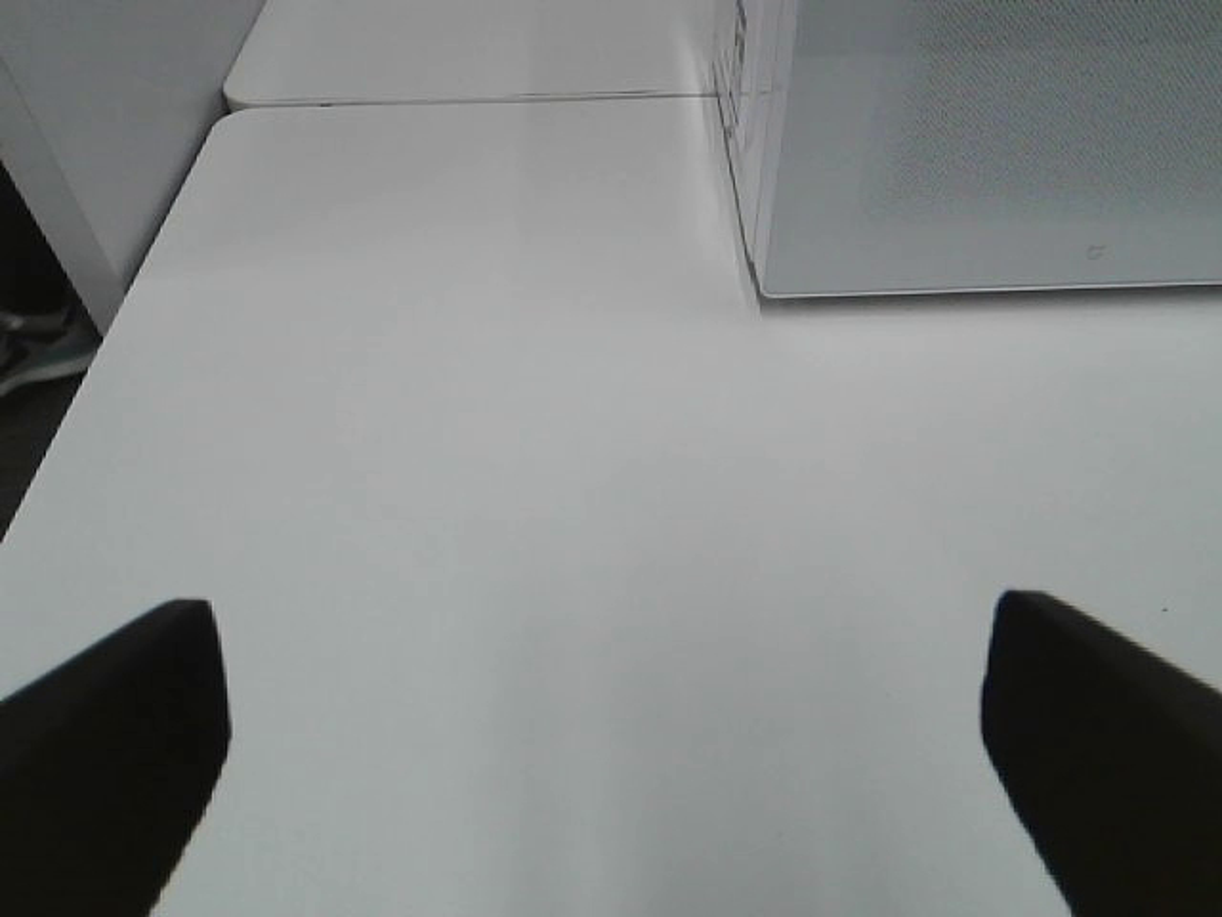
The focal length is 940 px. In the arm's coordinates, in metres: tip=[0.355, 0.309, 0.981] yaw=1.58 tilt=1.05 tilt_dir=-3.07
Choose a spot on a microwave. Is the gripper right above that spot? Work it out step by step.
Microwave: pixel (984, 144)
Going straight down, the gripper lands: below the picture
Error right in the picture ≈ 0.159 m
Error up in the picture ≈ 0.320 m
Picture right, in the arm's axes = (cos(yaw), sin(yaw)) = (cos(1.58), sin(1.58)) = (-0.009, 1.000)
Picture up, in the arm's axes = (-sin(yaw), cos(yaw)) = (-1.000, -0.009)
Move = error right × picture right + error up × picture up = 0.159 × (-0.009, 1.000) + 0.320 × (-1.000, -0.009) = (-0.321, 0.156) m
Goal = tip + move = (0.355, 0.309) + (-0.321, 0.156) = (0.034, 0.465) m
Distance to move = √((-0.321)² + 0.156²) = 0.357 m
Lined up (within 0.02 m)? 0.357 ≥ 0.02, so no
